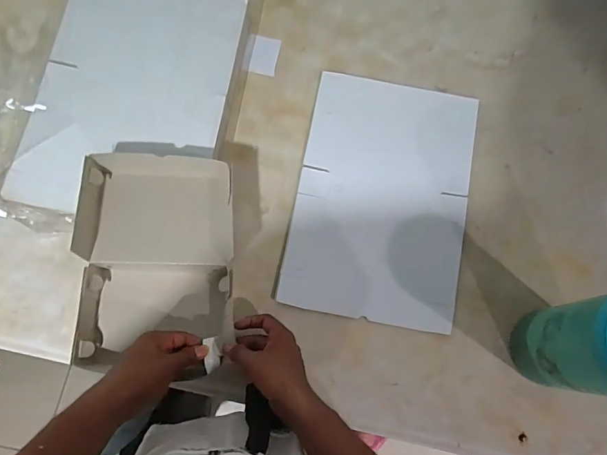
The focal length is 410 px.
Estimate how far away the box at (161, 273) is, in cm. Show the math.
Opposite edges: (112, 152), (112, 364)
Physical span: about 26.4 cm
Span in the image = 364 - 152 = 212 px
Depth = focal length * physical span / span in the image = 410 * 26.4 / 212 = 51.1 cm
